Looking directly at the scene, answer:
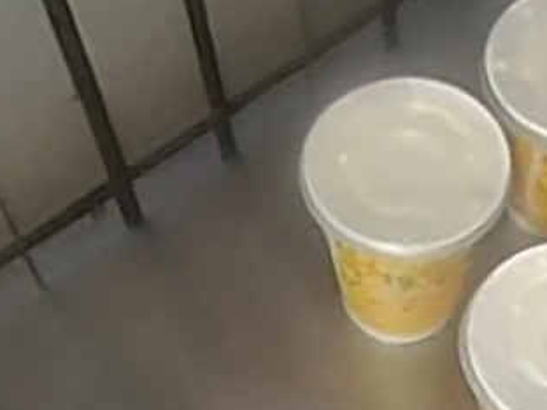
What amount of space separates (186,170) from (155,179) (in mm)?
17

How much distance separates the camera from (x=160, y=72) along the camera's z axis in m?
0.636

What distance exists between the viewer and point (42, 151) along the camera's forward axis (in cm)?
62.5

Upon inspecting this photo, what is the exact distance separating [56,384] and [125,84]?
6.68 inches

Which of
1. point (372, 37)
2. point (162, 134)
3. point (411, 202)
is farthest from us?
point (372, 37)

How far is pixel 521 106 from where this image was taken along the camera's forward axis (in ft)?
1.702

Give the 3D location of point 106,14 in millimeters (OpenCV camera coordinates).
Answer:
(-71, -82, 586)

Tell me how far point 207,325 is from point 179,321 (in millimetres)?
15

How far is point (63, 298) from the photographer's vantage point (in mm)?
702

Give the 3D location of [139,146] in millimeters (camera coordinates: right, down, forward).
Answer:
(-66, -29, 672)

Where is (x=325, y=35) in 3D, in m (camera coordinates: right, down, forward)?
(0.027, -0.089, 0.708)

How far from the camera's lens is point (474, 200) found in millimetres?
492

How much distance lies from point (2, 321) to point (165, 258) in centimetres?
8.9

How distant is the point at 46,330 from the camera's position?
0.696 m

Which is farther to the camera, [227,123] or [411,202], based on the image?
[227,123]

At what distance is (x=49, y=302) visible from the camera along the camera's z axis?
2.278 ft

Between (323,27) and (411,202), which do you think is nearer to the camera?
(411,202)

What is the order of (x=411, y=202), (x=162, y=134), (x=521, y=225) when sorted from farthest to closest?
(x=162, y=134)
(x=521, y=225)
(x=411, y=202)

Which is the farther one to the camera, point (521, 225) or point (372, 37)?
point (372, 37)

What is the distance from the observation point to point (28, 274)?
0.684 m

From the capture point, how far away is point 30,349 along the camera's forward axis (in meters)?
0.694

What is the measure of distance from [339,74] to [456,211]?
0.853 feet

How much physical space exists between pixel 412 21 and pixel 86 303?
237 millimetres
